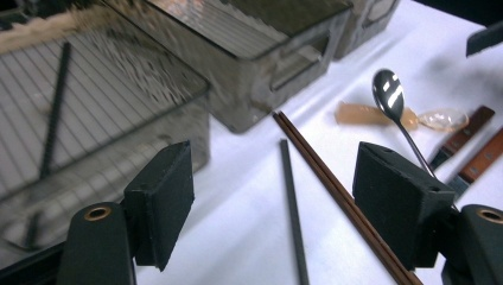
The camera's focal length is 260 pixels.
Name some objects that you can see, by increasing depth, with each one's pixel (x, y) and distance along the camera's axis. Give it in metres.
wire mesh basket: [261, 73], 0.187 m
brown wooden chopstick: [339, 194], 0.200 m
brown handled knife: [492, 150], 0.232 m
metal spoon: [387, 88], 0.236 m
wire mesh basket: [127, 99], 0.240 m
brown handled knife: [483, 114], 0.265 m
wire mesh basket: [368, 18], 0.299 m

